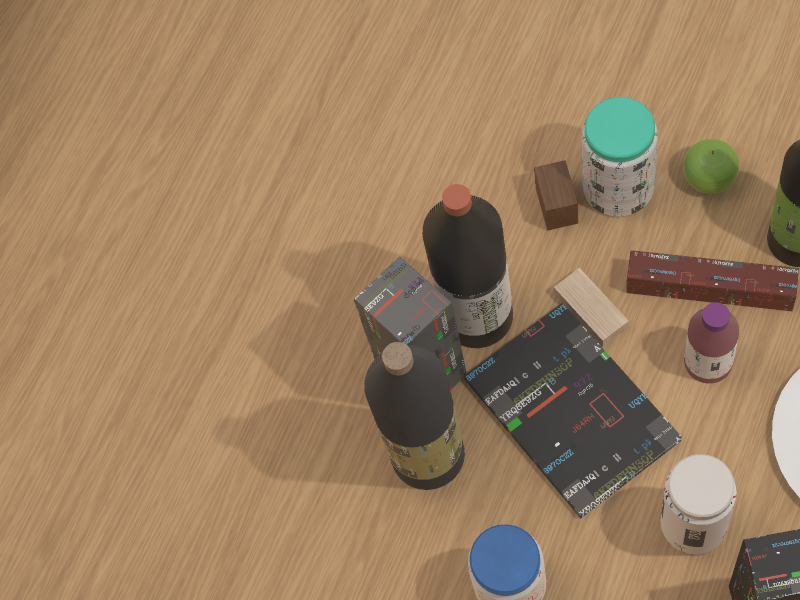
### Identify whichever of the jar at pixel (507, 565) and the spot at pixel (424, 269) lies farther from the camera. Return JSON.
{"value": "spot at pixel (424, 269)"}

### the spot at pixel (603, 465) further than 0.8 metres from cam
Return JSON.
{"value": true}

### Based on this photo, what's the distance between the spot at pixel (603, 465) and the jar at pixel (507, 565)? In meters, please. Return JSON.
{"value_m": 0.20}

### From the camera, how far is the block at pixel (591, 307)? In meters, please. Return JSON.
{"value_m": 1.88}

